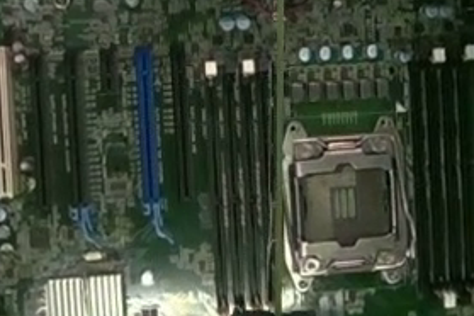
1. Would swinging the camera right bring the CPU socket closer to the middle of the image?
Yes
2. Going by the picture, should the CPU socket be shifted left or right to make it less off-centre?
Left
